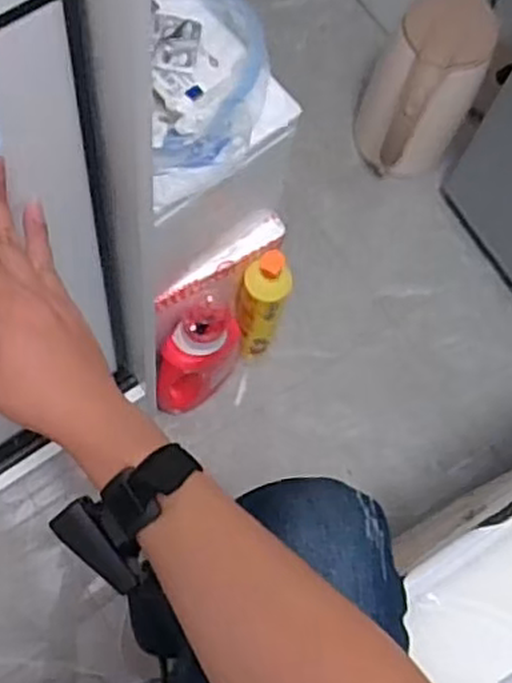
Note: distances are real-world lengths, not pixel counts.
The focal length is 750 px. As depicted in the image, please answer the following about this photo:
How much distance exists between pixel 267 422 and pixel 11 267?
648 mm

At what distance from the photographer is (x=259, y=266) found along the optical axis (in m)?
0.952

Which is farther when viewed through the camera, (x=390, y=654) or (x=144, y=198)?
(x=144, y=198)

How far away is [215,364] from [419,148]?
0.533m

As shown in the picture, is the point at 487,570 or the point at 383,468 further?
the point at 383,468

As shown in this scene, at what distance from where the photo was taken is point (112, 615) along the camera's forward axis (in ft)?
3.242

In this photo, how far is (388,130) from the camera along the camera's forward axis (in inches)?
47.92

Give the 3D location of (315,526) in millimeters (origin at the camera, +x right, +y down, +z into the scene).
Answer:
(40, 123, 495)

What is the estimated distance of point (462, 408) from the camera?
1166mm

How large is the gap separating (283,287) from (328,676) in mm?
626

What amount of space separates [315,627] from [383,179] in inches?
40.91

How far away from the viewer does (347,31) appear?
4.837ft

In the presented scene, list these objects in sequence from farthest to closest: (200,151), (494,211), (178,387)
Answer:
1. (494,211)
2. (178,387)
3. (200,151)

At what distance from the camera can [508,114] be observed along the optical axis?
3.688 ft

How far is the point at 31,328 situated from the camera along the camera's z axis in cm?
48.2

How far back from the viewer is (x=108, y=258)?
0.718 metres

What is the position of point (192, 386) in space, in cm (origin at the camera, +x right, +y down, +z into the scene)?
(-8.9, 6.4, 105.6)

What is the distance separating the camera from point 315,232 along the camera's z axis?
1307 millimetres

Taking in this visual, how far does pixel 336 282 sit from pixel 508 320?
0.274 m

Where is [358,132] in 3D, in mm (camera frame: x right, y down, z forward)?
(166, -340, 1350)

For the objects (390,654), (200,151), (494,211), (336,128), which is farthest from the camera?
(336,128)

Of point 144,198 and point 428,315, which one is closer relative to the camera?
point 144,198

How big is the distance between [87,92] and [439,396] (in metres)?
0.806
